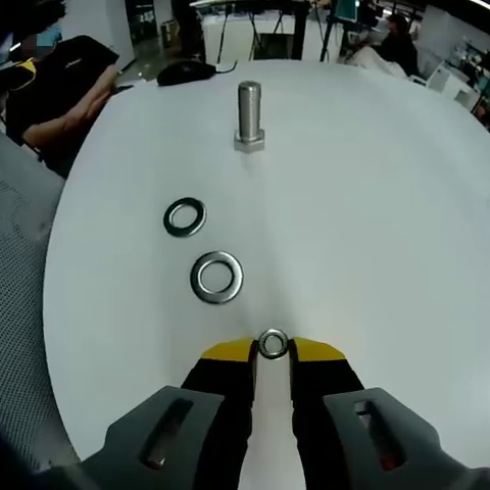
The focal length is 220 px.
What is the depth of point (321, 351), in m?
0.092
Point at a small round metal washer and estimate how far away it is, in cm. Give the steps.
Position in the image: (213, 257)
Edge pixels: (190, 277), (242, 277)
Apparent size = 242 - 190 = 52 px
Real size ≈ 3.7 cm
Depth = focal length · real size / apparent size = 220 · 3.7 / 52 = 15.7 cm
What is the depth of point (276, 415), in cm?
10.6
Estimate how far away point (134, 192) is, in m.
0.177
